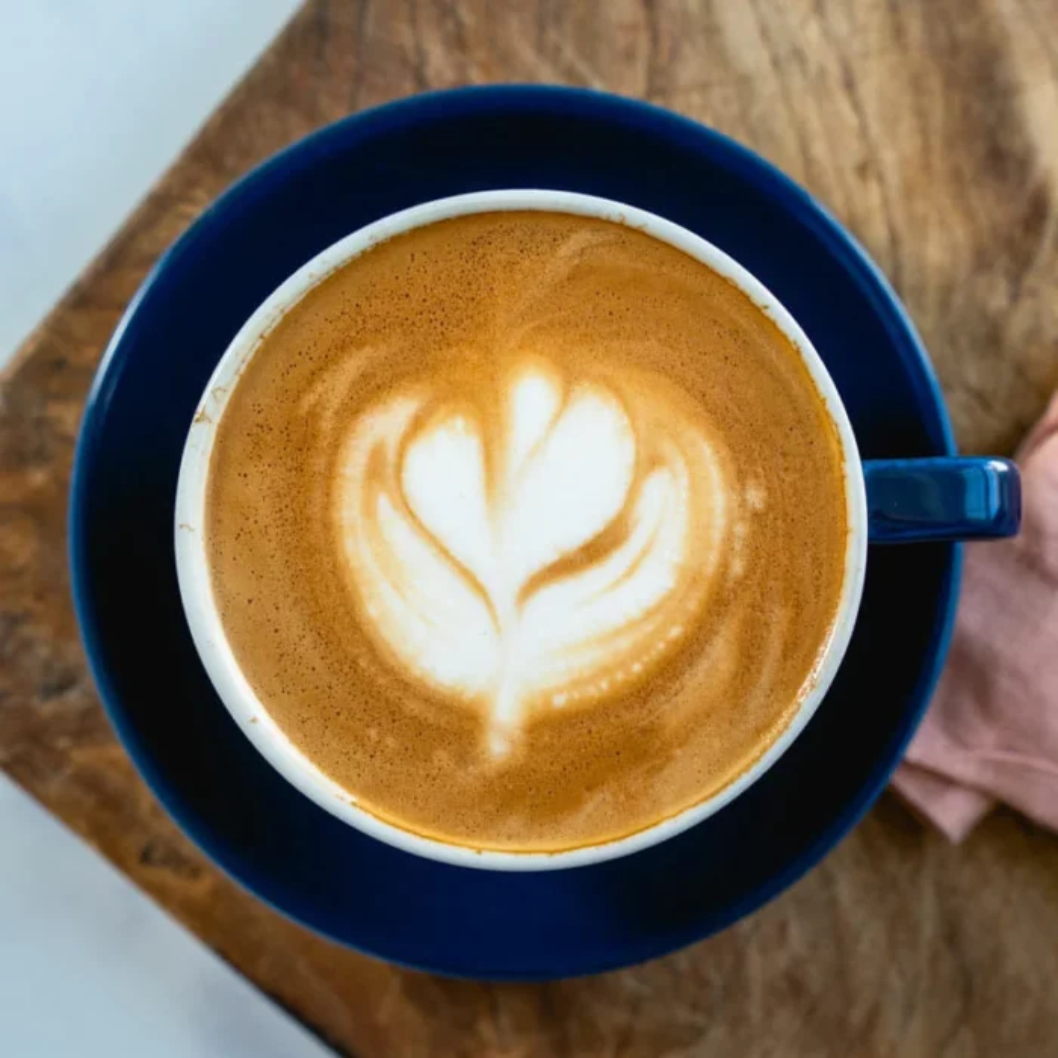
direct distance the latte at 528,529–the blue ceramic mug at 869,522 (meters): 0.053
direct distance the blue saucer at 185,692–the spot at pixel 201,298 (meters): 0.068
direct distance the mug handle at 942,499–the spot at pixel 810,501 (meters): 0.020
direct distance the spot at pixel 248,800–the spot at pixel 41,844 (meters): 0.111
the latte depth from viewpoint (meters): 0.274
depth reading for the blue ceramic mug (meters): 0.273
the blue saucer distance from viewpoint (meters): 0.302
